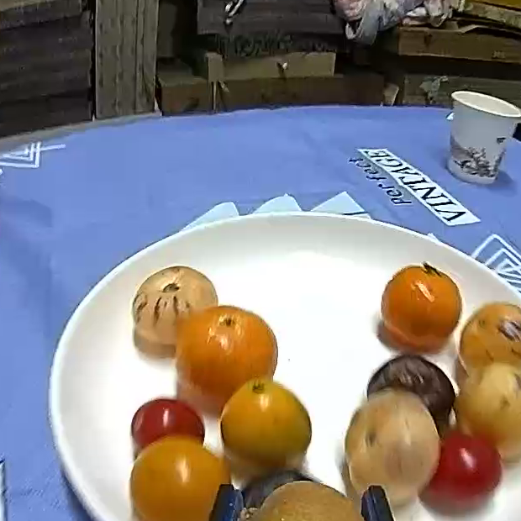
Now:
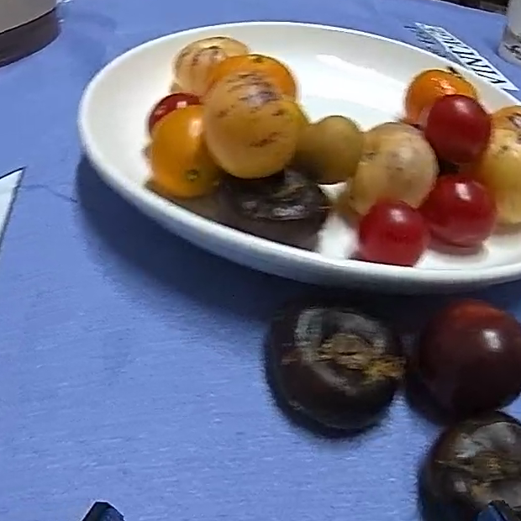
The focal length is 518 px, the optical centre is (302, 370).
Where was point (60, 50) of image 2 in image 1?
[1, 261]
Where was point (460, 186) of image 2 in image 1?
[465, 453]
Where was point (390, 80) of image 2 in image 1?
[361, 267]
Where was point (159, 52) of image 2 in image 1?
[115, 294]
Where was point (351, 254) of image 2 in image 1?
out of view
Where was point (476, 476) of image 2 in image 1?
out of view
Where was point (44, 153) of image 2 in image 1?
[19, 435]
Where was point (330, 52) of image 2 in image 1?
[290, 245]
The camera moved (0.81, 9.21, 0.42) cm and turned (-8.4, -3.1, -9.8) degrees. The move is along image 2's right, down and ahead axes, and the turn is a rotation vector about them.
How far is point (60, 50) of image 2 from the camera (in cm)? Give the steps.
In image 1: (1, 261)
Lens distortion: too large to triangulate
Depth ≈ 32.9 cm
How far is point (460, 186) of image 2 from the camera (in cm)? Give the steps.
In image 1: (465, 453)
Lens distortion: too large to triangulate
Depth ≈ 19.9 cm
